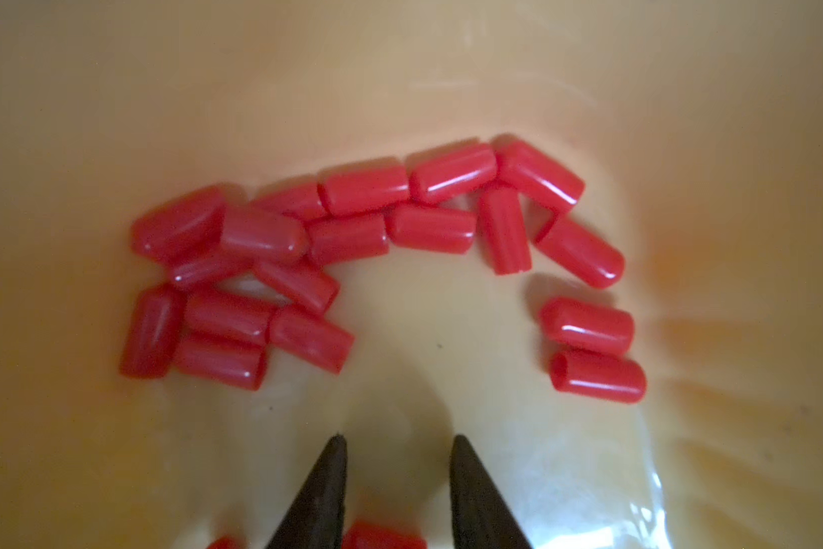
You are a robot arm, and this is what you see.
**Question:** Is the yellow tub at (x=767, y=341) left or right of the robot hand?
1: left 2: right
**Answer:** 2: right

